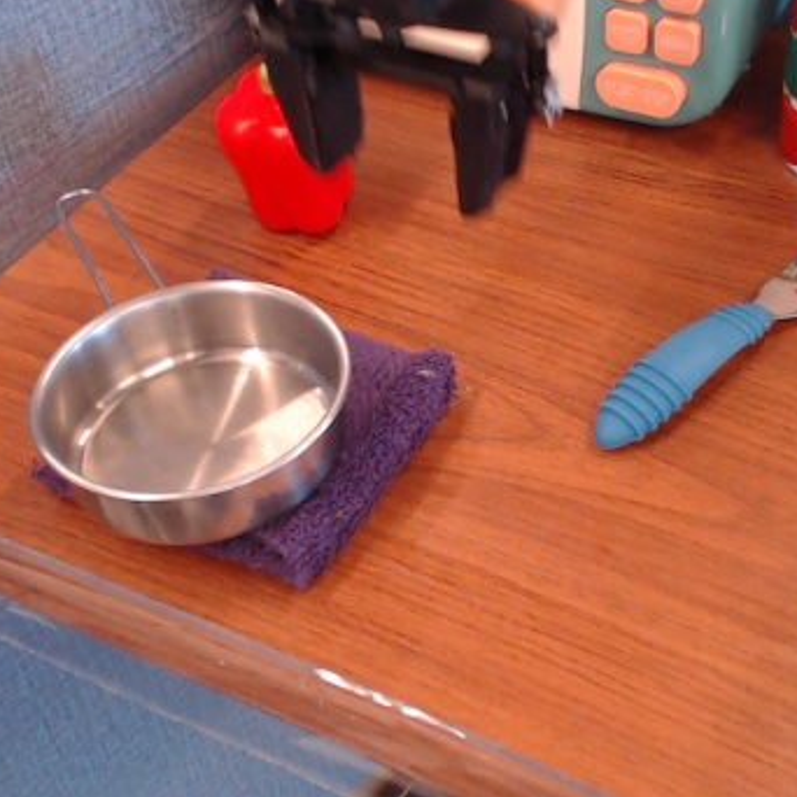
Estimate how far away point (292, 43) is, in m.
0.421
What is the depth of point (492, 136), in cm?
40.6
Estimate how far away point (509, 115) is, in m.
0.408
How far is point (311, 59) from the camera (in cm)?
42.2
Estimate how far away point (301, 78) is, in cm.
42.4
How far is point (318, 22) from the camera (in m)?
0.429
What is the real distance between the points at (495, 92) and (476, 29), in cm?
1.8
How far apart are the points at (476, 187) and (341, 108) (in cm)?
6.0
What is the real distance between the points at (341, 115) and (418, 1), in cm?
7.0
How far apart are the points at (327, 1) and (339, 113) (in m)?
0.051
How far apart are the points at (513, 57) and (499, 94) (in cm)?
1.3
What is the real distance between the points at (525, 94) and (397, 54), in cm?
4.3
